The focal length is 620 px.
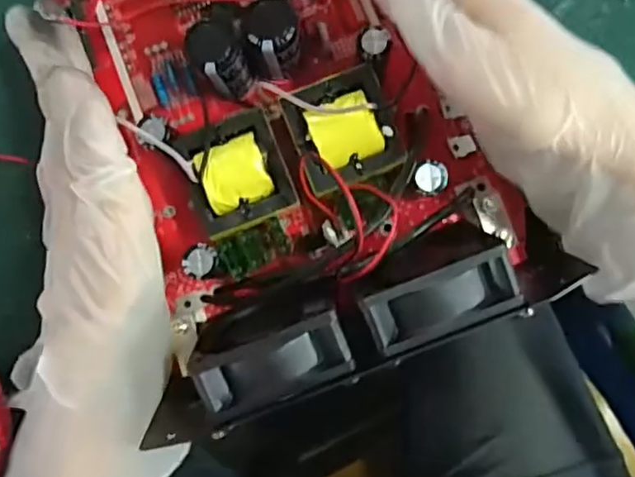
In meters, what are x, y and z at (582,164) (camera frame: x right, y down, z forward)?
(0.093, -0.026, 0.216)

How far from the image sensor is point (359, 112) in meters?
0.26

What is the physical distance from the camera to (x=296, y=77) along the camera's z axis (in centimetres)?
29.6

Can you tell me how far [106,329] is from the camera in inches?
9.47

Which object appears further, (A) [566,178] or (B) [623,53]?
(B) [623,53]

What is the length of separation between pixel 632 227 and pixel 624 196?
0.038ft

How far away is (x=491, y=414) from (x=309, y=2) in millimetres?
323

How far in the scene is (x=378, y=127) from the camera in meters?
0.26

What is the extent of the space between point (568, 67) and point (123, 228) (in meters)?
0.17

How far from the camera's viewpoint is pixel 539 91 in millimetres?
207

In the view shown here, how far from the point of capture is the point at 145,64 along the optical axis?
0.992 ft

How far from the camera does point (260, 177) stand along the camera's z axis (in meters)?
0.27

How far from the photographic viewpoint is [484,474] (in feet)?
1.50

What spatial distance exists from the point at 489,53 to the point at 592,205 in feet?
0.23

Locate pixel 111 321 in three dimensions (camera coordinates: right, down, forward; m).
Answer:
(-0.080, 0.031, 0.240)

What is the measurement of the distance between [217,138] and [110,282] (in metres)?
0.08

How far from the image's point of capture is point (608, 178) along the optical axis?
8.62 inches

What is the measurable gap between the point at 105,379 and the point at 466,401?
0.31 m

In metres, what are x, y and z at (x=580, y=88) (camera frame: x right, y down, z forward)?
(0.089, -0.051, 0.208)
